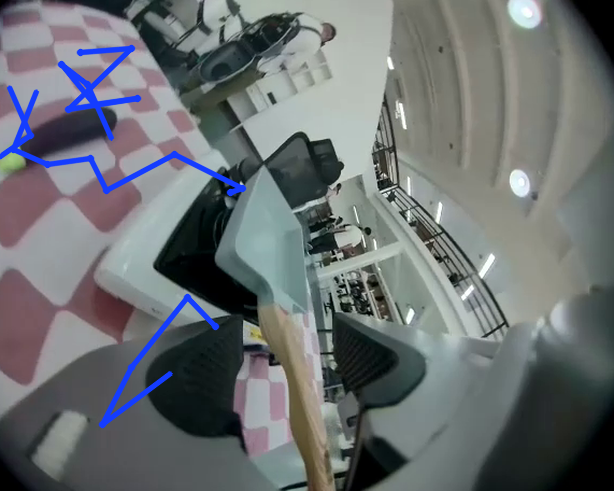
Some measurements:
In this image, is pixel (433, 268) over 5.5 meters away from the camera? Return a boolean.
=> False
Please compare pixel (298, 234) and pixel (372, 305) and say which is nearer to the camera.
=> Pixel (298, 234)
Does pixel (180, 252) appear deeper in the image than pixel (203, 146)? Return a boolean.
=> False
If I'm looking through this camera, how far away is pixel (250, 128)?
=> Roughly 2.36 meters
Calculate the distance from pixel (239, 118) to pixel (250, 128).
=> Roughly 0.25 meters
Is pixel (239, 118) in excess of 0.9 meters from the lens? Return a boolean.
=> True
